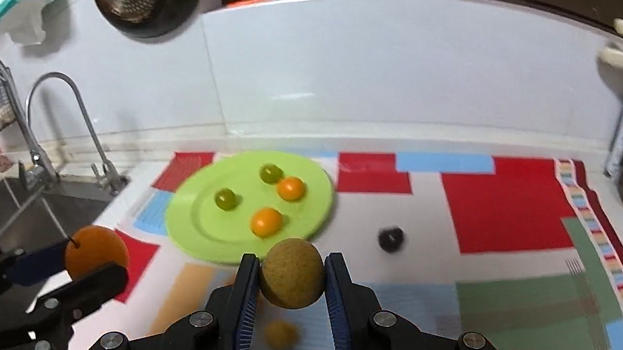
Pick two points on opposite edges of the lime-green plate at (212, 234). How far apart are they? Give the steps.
Actual span ≈ 21.9 cm
Edge pixels: (170, 237), (325, 173)
Span in the image = √((325 − 170)² + (237 − 173)²) = 168 px
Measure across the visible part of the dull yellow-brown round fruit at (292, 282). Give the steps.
Actual span ≈ 2.8 cm
Edge pixels: (292, 238), (292, 309)
Span in the image = 309 − 238 = 71 px
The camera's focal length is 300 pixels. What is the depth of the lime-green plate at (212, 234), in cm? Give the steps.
Distance from the camera = focal length × actual span ÷ span in the image = 300 × 21.9 ÷ 168 = 39.1 cm
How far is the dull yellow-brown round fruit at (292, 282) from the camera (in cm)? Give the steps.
Distance from the camera = focal length × actual span ÷ span in the image = 300 × 2.8 ÷ 71 = 11.8 cm
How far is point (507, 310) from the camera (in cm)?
22.1
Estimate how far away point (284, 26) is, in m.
0.378
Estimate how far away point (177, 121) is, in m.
0.514
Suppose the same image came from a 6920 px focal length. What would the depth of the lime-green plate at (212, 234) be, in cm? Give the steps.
Distance from the camera = focal length × actual span ÷ span in the image = 6920 × 21.9 ÷ 168 = 902.1 cm
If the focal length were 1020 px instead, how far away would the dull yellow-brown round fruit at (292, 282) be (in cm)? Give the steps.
Distance from the camera = focal length × actual span ÷ span in the image = 1020 × 2.8 ÷ 71 = 40.2 cm
